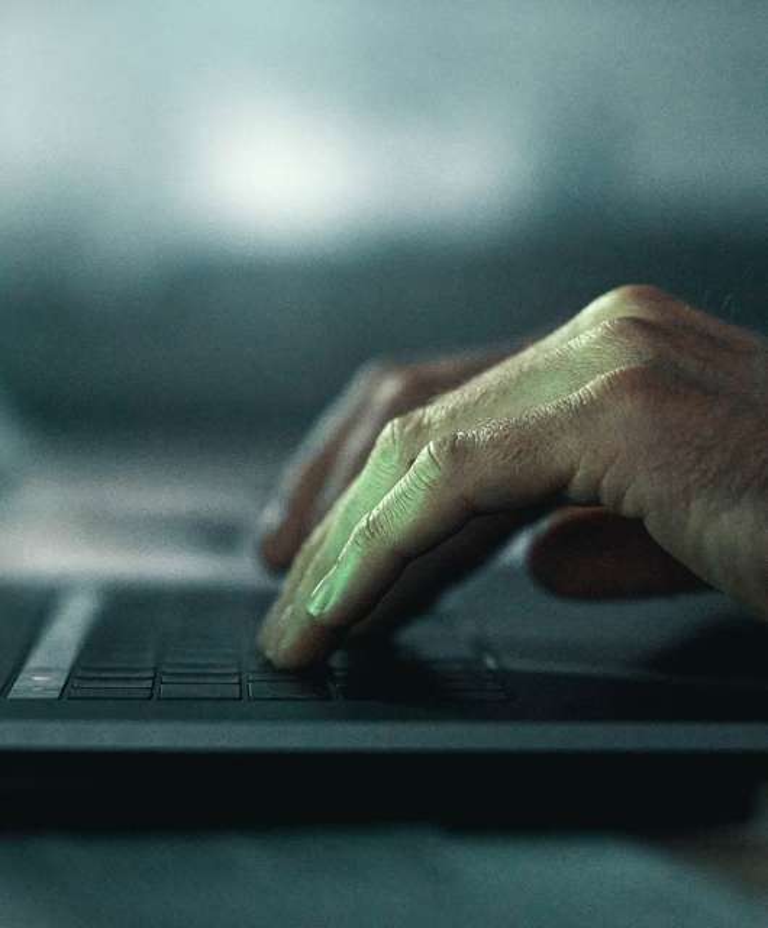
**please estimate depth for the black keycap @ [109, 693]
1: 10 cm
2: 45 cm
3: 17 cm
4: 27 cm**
2

